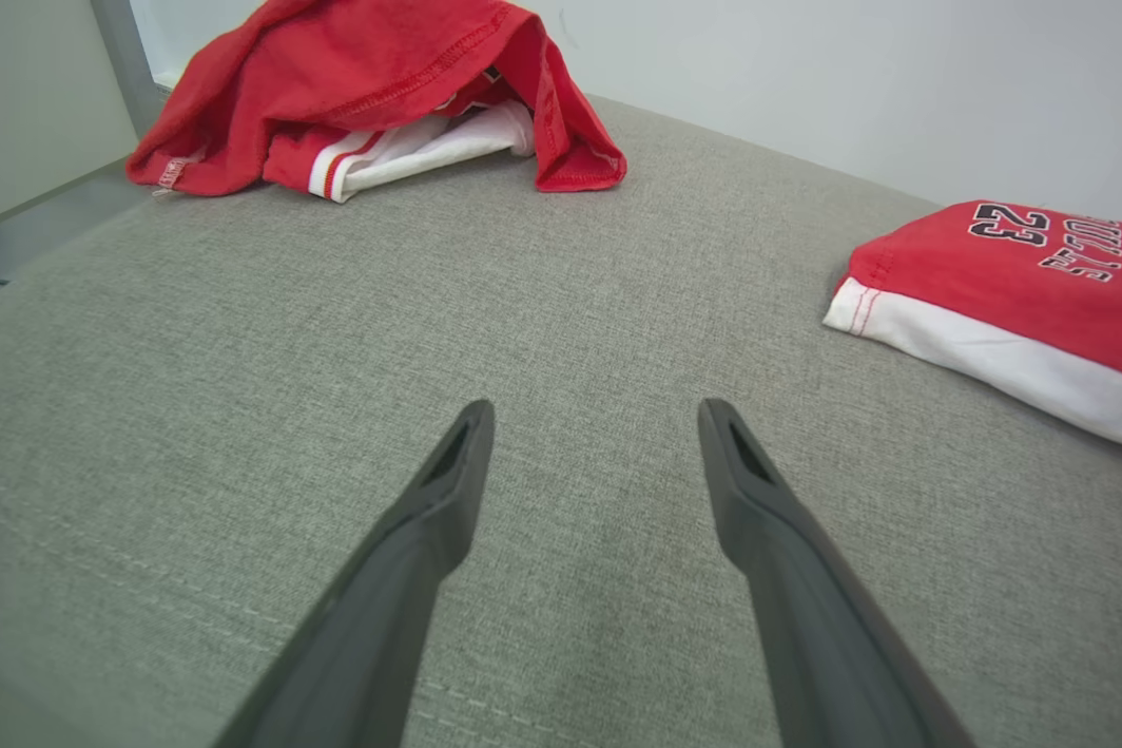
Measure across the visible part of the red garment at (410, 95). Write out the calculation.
True size ≈ 20.0 cm
Endpoints: (169, 98), (581, 94)
Size in the image = √((581 − 169)² + (98 − 94)²) = 412 px
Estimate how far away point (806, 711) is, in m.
0.062
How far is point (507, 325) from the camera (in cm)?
19.8
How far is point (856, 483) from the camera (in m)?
0.176
